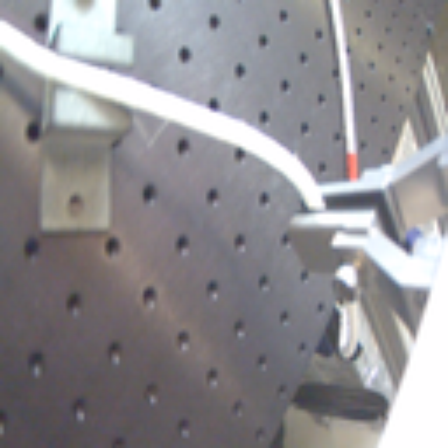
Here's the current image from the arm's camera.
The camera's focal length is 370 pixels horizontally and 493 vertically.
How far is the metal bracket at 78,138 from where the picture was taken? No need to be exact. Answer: Seen from the camera, the metal bracket at 78,138 lies at a depth of 129 mm.
